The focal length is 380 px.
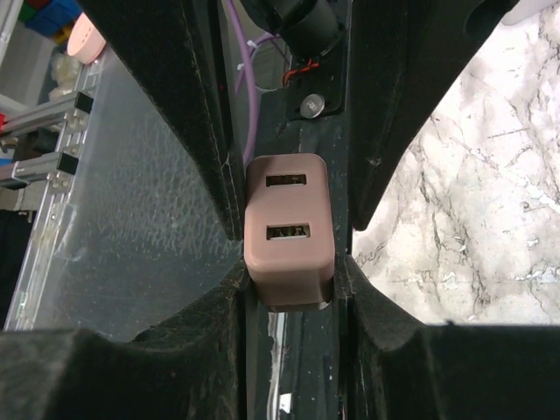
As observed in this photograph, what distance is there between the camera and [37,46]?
2.326 metres

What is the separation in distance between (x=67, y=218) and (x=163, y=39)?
66.4cm

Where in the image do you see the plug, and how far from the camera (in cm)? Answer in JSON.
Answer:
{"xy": [289, 229], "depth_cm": 11.1}

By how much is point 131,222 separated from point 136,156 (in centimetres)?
10.7

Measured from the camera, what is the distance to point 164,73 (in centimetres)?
7.6

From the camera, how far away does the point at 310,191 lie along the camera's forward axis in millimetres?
115

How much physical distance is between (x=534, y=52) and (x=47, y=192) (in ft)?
2.462

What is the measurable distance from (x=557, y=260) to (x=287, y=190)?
0.819 feet

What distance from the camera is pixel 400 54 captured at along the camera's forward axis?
7.5 centimetres

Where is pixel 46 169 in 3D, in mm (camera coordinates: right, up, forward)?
(-404, 71, 699)

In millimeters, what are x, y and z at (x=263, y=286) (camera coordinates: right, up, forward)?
(-5, -23, 114)

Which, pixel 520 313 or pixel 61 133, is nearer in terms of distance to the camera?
pixel 520 313

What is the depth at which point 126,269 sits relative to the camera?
525 millimetres

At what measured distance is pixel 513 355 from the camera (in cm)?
3.1

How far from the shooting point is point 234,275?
0.116 m

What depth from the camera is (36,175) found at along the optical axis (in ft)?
2.372

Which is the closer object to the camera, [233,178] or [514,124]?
[233,178]

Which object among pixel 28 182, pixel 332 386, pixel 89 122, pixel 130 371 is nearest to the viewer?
pixel 130 371
